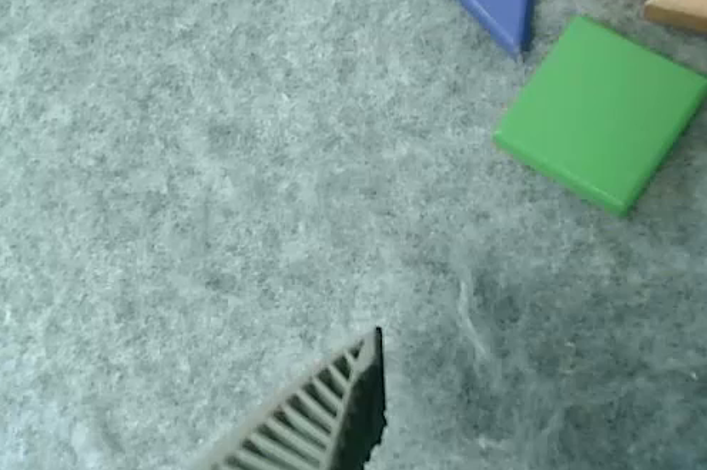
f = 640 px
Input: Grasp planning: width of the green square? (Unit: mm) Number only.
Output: 34
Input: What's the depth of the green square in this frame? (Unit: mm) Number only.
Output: 143
